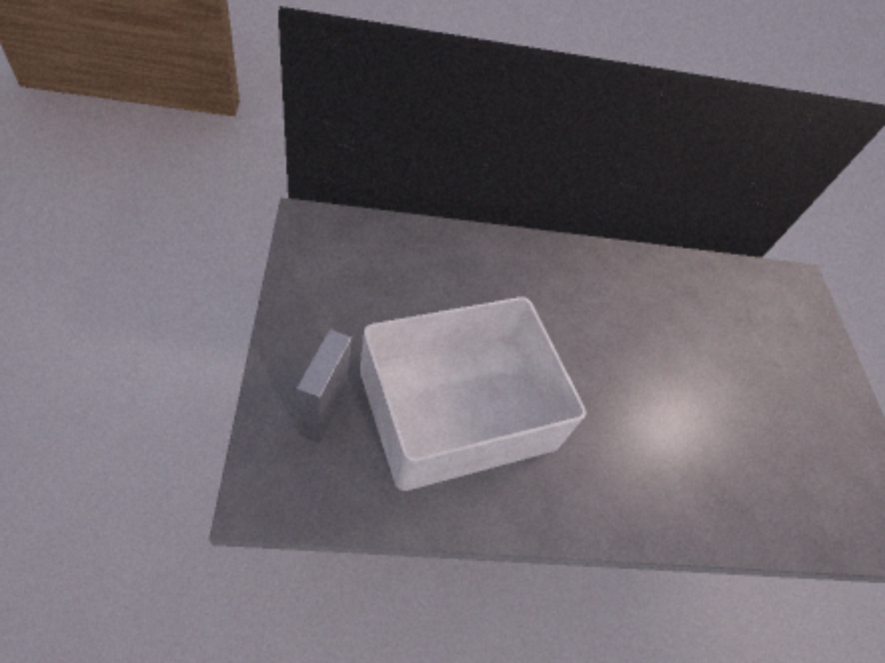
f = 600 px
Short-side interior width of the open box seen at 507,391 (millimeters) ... 193
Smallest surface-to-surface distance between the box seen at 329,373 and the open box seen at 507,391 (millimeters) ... 25
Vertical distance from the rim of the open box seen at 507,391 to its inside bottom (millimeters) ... 96
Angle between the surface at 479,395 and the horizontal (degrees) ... 0
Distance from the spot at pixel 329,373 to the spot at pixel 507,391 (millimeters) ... 295
